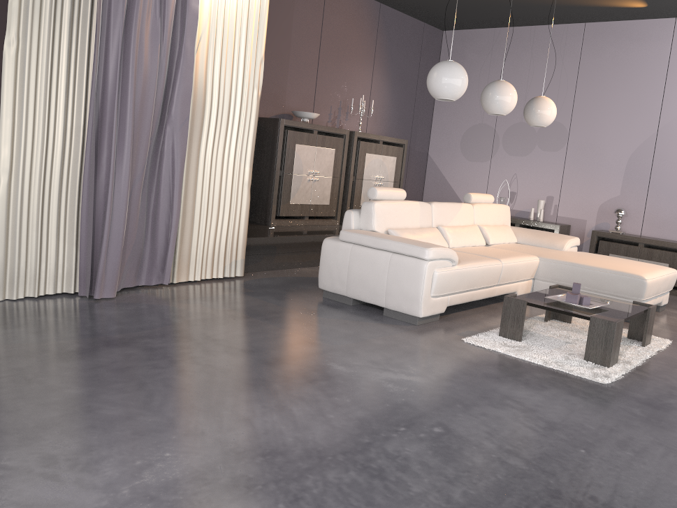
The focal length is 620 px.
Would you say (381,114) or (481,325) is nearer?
(481,325)

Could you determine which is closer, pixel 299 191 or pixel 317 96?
pixel 299 191

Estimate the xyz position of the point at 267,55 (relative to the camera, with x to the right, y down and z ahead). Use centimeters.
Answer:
(-73, -204, 630)

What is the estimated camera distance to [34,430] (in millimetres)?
2157

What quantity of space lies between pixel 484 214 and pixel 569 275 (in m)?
1.05

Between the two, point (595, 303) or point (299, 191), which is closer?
point (595, 303)

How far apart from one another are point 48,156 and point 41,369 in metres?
1.53

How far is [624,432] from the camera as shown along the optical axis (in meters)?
2.69

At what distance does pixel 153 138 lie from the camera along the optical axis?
4087mm

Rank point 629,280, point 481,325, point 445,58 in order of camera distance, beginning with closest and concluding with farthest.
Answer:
point 481,325 → point 629,280 → point 445,58

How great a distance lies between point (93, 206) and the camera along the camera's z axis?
3843 millimetres

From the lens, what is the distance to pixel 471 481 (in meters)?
2.13

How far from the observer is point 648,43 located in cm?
692

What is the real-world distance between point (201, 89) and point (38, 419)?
280 centimetres

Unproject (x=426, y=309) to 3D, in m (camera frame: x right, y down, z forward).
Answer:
(0.58, 0.36, 4.11)

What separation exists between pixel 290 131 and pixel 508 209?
7.79 feet

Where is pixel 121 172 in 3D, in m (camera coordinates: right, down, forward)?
(-1.35, -0.51, 3.86)

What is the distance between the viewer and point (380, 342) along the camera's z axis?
3643mm

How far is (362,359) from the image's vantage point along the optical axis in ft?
10.8

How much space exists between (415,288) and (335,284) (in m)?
0.70

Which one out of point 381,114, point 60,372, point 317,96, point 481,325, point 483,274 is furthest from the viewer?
point 381,114

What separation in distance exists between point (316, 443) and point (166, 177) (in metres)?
2.50

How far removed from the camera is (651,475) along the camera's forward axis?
91.3 inches
